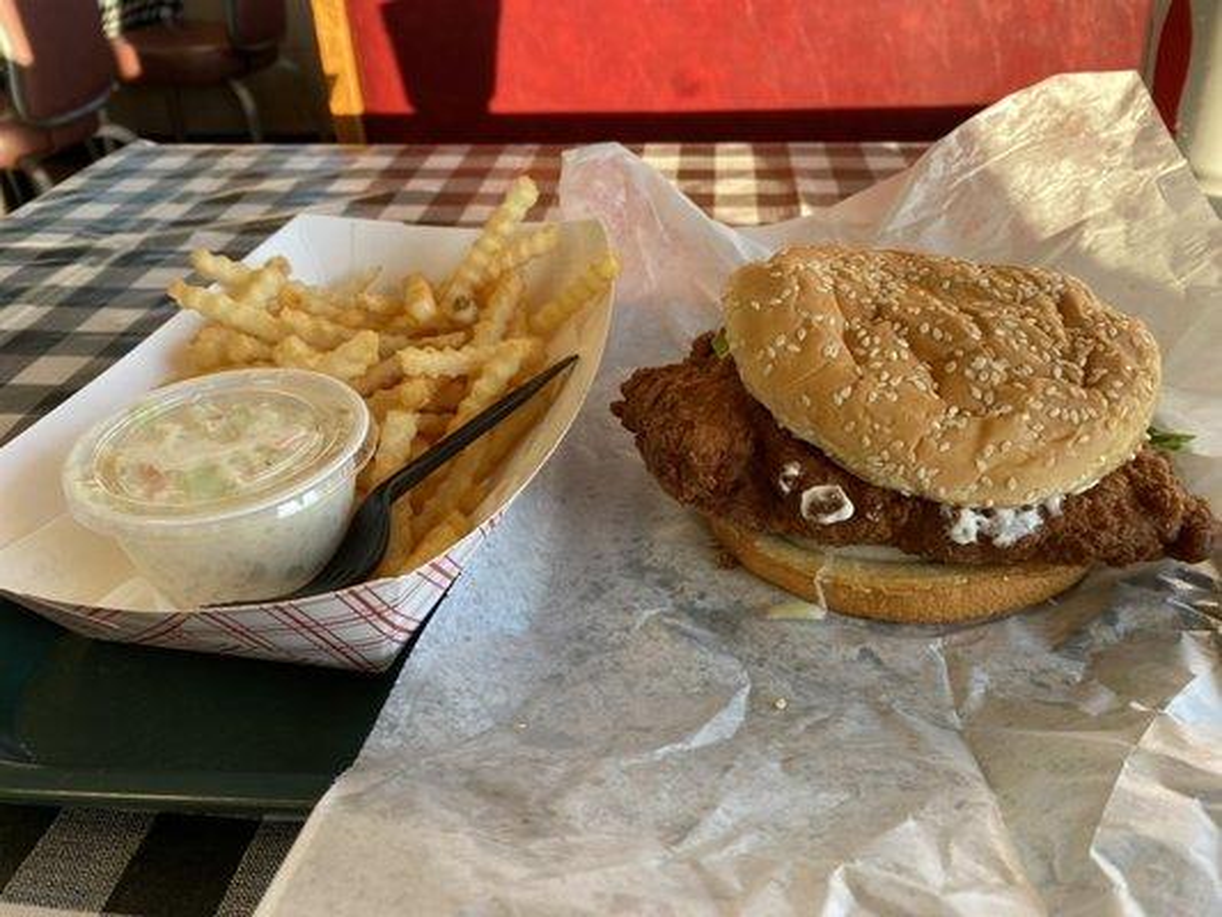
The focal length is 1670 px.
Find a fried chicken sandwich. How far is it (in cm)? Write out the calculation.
Location: (920, 434)
Edge pixels: (617, 402), (1204, 503)
Size in the image = √((1204 - 617)² + (503 - 402)²) = 596 px
True size ≈ 16.2 cm
Distance = focal length · true size / size in the image = 1670 · 16.2 / 596 = 45.4 cm
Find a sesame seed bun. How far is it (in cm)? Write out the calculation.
Location: (945, 370)
Edge pixels: (725, 324), (1147, 416)
Size in the image = √((1147 - 725)² + (416 - 324)²) = 432 px
True size ≈ 11.6 cm
Distance = focal length · true size / size in the image = 1670 · 11.6 / 432 = 44.8 cm
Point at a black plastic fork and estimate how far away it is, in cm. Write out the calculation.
Location: (402, 482)
Edge pixels: (241, 604), (574, 356)
Size in the image = √((574 - 241)² + (604 - 356)²) = 415 px
True size ≈ 11.2 cm
Distance = focal length · true size / size in the image = 1670 · 11.2 / 415 = 45.1 cm
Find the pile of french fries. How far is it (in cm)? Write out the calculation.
Location: (404, 356)
Edge pixels: (175, 301), (537, 370)
Size in the image = √((537 - 175)² + (370 - 301)²) = 369 px
True size ≈ 11.1 cm
Distance = focal length · true size / size in the image = 1670 · 11.1 / 369 = 50.2 cm
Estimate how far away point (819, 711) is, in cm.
43.5
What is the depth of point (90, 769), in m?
0.416
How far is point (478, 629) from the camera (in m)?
0.456
